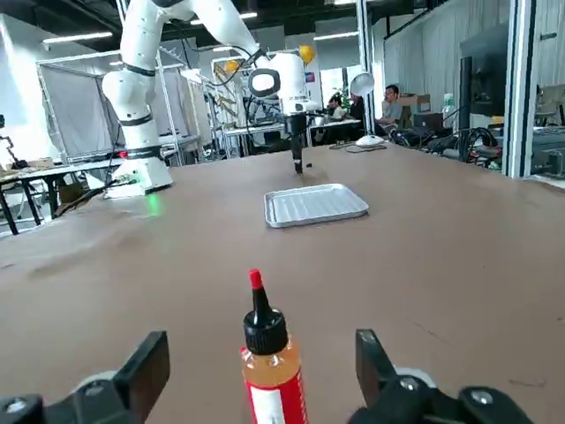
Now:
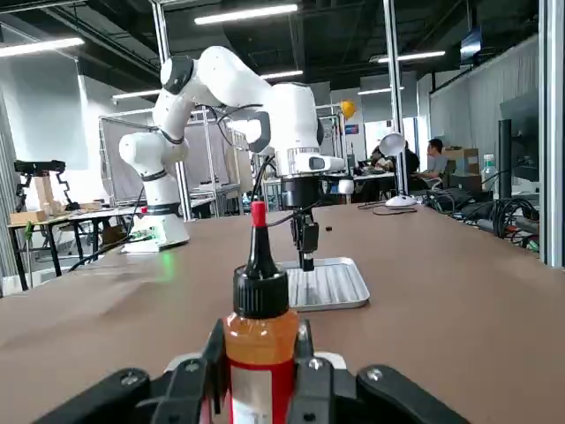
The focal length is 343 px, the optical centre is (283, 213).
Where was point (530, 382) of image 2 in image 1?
[508, 246]
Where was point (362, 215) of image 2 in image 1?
[335, 154]
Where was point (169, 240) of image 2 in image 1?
[154, 183]
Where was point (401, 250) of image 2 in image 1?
[382, 176]
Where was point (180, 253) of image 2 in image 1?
[167, 194]
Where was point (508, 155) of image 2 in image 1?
[468, 91]
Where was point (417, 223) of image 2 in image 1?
[389, 156]
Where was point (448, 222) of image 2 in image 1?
[419, 153]
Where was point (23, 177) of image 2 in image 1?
out of view
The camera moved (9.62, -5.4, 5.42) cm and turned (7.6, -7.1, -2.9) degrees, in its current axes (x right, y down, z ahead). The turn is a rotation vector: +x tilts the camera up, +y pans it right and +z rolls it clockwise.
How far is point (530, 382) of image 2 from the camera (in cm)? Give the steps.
Same point in image 1: (508, 246)
Lens distortion: small
Without the rotation = (508, 246) rotated by (-7.6, 7.1, 2.9) degrees = (578, 313)
Disparity in y = 313 - 382 = -69 px
Pixels from centre = 313 - 213 = 100 px
Depth = (focal length * move down - pixels from centre * move ahead) / disparity = (343 * (-5.4) - 100 * 5.42) / (-69) = (-1852.2 - 542) / (-69) = -2394.2 / (-69) = 34.7 cm
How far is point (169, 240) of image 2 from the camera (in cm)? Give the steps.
Same point in image 1: (154, 183)
Lens distortion: small
Without the rotation = (154, 183) rotated by (-7.6, 7.1, 2.9) degrees = (201, 224)
Disparity in x = 201 - 169 = 32 px
Pixels from centre = 201 - 283 = -82 px
Depth = (focal length * move right - pixels from centre * move ahead) / disparity = (343 * 9.62 - (-82) * 5.42) / 32 = (3299.66 - (-444.44)) / 32 = 3744.1 / 32 = 117.0 cm
